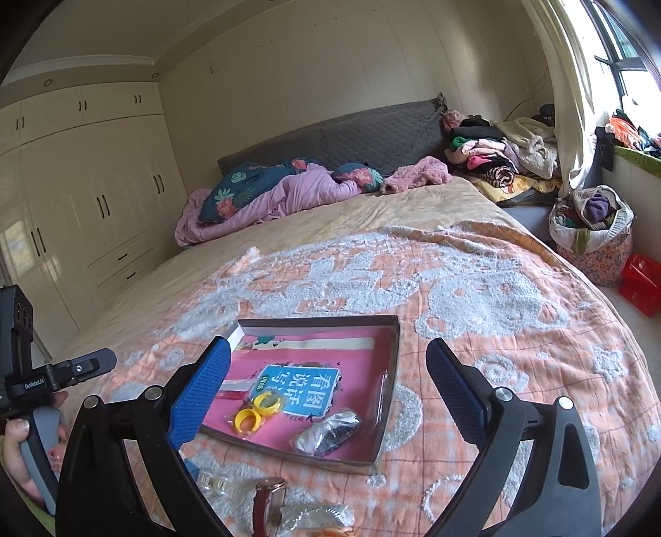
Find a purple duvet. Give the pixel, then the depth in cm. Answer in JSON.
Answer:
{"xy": [289, 190], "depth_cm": 152.6}

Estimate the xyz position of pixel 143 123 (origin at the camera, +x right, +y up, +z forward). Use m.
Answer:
(-2.145, 1.711, 1.970)

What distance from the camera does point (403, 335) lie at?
36.8cm

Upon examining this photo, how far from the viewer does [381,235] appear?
78.0 centimetres

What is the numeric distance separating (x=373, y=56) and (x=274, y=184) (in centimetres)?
152.9

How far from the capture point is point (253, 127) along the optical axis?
7.121ft

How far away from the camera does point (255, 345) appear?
17.33 inches

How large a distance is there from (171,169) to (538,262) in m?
3.318

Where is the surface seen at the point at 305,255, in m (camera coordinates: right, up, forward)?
(-0.072, 0.049, 0.803)

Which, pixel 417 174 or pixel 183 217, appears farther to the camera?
pixel 183 217

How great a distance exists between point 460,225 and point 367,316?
0.505 m

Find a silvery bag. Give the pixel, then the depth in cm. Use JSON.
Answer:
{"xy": [328, 429], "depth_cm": 22.5}

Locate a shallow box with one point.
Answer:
(392, 363)

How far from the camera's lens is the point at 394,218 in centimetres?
92.9

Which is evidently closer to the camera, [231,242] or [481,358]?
[481,358]

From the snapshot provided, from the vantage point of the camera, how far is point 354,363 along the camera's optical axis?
13.54 inches

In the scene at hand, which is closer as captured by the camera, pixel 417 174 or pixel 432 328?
pixel 432 328

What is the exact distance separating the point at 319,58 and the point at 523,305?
98.73 inches

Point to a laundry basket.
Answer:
(589, 235)

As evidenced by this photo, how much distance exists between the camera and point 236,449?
0.244m

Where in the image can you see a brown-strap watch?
[264, 502]

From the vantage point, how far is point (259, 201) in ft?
5.102
